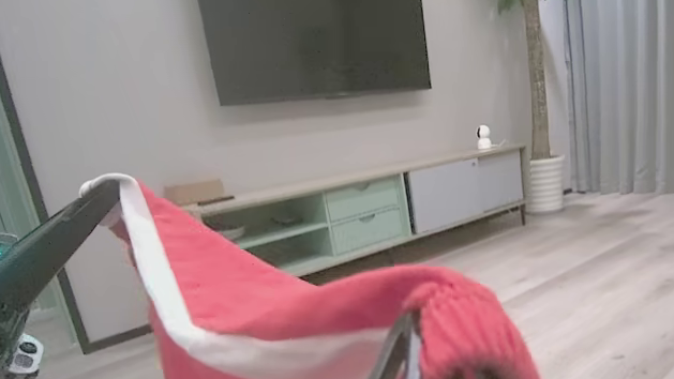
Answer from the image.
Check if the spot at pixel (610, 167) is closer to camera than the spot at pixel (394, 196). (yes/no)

no

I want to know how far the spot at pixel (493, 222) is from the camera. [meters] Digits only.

3.38

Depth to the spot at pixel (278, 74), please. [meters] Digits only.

2.53

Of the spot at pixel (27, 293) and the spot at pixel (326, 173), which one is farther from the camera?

spot at pixel (326, 173)

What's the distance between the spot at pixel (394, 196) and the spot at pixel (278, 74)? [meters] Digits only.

0.74

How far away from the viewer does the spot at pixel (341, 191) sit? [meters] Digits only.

2.40

